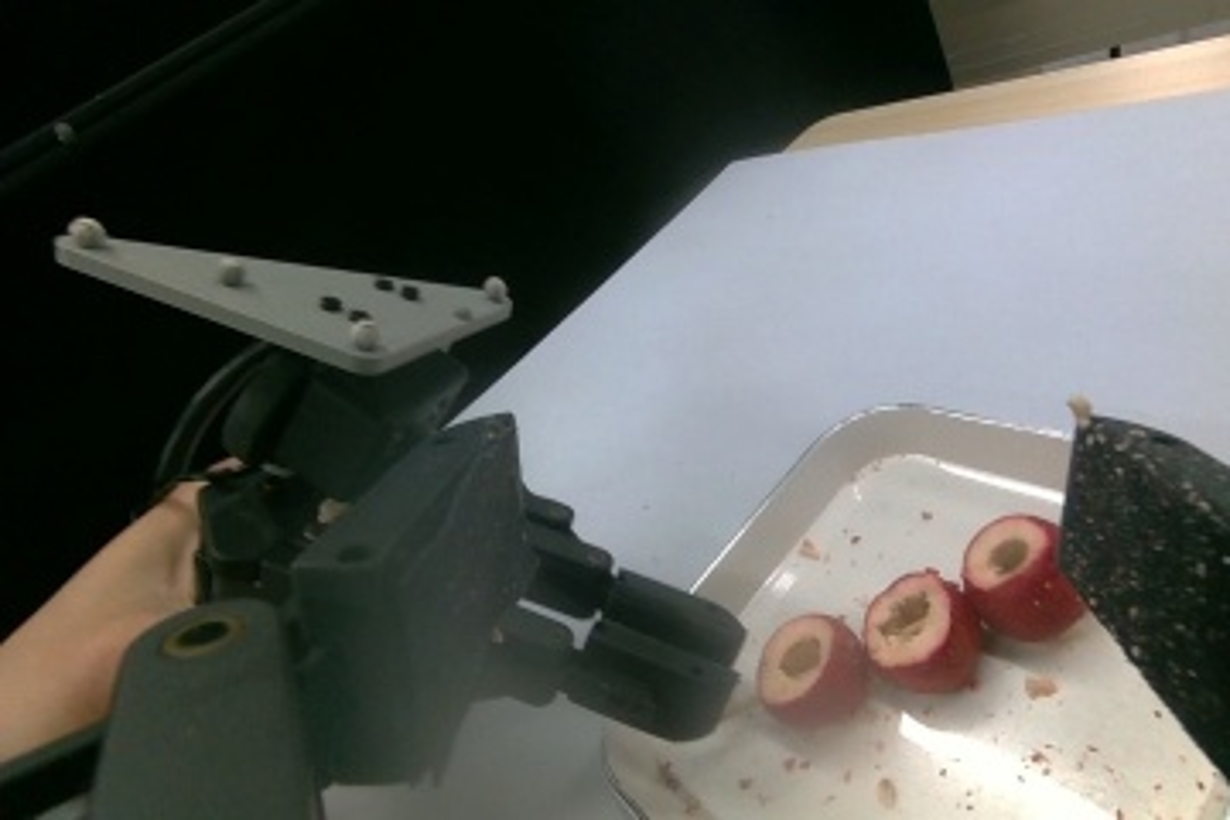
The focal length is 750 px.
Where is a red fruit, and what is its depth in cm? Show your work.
Location: (1023, 596)
Endpoints: (998, 521), (1039, 640)
Span in pixels = sqrt((1039 - 998)^2 + (640 - 521)^2) = 126 px
Real span ≈ 3.0 cm
Depth = focal length * real span / span in pixels = 750 * 3.0 / 126 = 17.9 cm
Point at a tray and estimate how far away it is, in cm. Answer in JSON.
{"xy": [1057, 743], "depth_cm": 16.6}
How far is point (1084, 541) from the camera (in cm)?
9.2
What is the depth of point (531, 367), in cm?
51.3
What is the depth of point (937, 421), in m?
0.245
